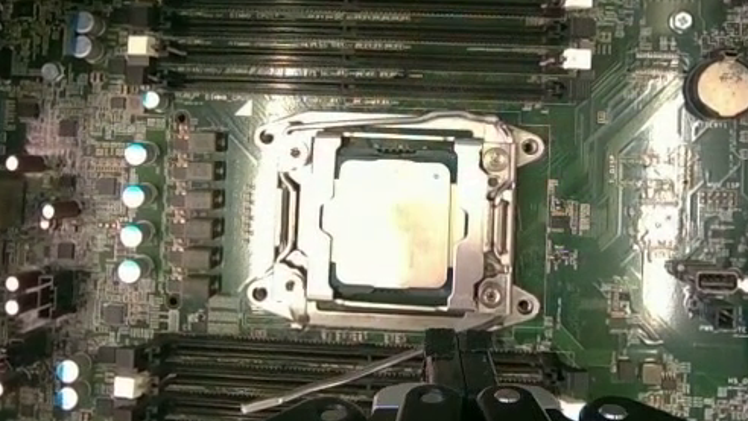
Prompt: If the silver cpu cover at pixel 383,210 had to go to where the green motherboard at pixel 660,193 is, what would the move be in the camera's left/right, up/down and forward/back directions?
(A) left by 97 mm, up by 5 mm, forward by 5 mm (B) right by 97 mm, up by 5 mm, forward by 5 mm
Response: B

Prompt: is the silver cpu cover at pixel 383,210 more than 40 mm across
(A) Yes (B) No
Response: A

